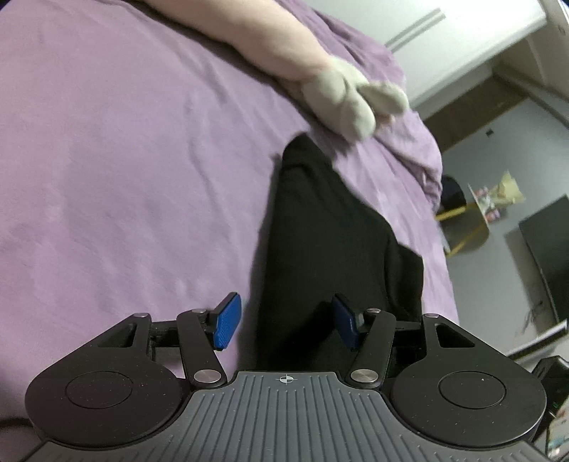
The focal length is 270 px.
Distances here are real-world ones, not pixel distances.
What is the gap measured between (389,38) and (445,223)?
64.46 inches

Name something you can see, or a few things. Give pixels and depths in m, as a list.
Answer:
- plush toy (341,96): 0.392 m
- stool (453,214): 1.771 m

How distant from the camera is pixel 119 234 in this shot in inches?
5.78

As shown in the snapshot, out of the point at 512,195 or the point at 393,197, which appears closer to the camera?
the point at 393,197

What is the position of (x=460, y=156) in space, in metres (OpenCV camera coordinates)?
(1.953, -0.897, 2.428)

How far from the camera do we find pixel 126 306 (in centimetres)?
13.0

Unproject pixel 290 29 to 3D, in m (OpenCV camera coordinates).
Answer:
(0.008, -0.338, 0.340)

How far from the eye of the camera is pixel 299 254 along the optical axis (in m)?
0.20

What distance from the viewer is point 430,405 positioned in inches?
1.81

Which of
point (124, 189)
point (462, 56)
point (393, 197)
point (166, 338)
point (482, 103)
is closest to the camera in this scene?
point (166, 338)

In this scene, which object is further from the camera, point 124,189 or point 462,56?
point 462,56

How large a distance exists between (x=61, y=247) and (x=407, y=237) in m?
0.53

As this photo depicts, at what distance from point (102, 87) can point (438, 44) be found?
2.13m

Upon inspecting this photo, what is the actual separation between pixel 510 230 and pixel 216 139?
2340mm

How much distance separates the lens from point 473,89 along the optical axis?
8.496 feet

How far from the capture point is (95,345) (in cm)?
6.6

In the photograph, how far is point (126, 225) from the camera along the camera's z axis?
6.01 inches

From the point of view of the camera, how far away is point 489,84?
7.696 ft
